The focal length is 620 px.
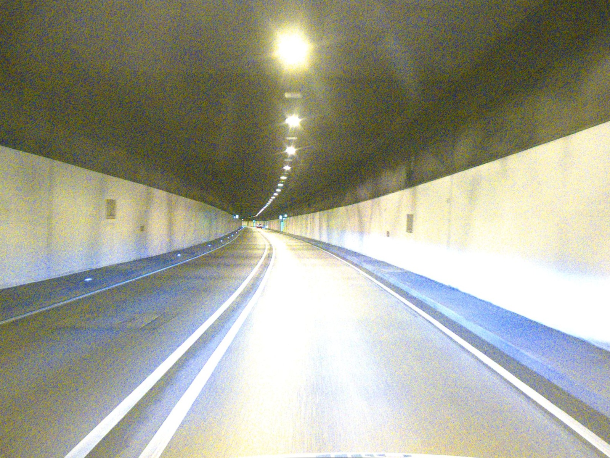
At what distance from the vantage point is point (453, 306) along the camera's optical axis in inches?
435

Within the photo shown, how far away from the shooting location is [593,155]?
7725 millimetres

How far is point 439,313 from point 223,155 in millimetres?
22650

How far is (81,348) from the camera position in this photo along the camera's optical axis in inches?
299

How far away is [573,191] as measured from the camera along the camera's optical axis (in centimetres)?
822

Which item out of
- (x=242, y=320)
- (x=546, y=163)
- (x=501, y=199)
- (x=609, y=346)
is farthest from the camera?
(x=501, y=199)

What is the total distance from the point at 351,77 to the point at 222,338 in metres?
8.23

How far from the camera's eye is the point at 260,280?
17.2 meters

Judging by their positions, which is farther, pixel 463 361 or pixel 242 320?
pixel 242 320

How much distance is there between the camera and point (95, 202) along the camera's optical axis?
18111 mm

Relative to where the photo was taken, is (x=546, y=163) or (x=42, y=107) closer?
(x=546, y=163)

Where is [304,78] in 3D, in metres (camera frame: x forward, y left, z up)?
(14.80, 0.02, 3.44)

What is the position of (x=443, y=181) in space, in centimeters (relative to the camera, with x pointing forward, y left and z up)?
(1583, -361, 118)

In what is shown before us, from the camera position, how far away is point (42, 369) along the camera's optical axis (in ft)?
21.1

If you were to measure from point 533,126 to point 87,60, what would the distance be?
32.1 feet

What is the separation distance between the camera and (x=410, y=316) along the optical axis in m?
10.6

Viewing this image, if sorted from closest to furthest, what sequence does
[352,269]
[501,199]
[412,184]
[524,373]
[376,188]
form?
1. [524,373]
2. [501,199]
3. [412,184]
4. [352,269]
5. [376,188]

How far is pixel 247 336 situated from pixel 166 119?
574 inches

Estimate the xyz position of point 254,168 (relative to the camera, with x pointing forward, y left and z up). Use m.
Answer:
(38.89, 3.17, 3.61)

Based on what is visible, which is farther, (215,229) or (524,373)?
(215,229)

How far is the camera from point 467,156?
44.9 ft

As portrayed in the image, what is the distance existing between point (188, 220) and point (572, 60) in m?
29.3

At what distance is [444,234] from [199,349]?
9474 mm
